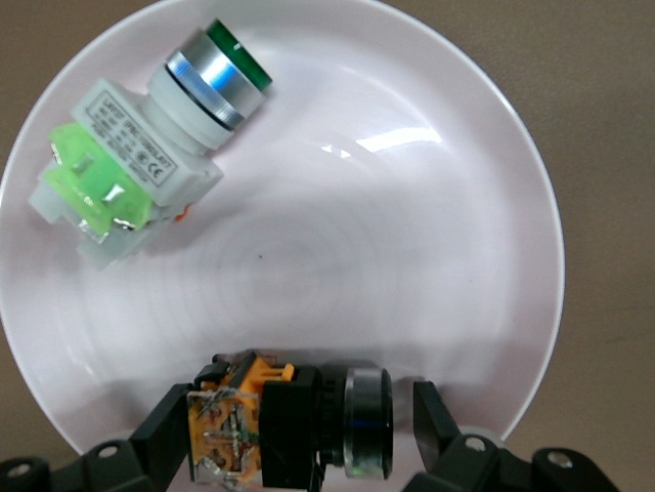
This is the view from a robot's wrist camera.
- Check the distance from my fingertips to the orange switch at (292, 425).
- 3.8 centimetres.
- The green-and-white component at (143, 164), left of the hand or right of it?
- Easy: left.
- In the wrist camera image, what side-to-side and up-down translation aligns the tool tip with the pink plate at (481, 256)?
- Shift it 6.3 centimetres to the right and 5.9 centimetres up.
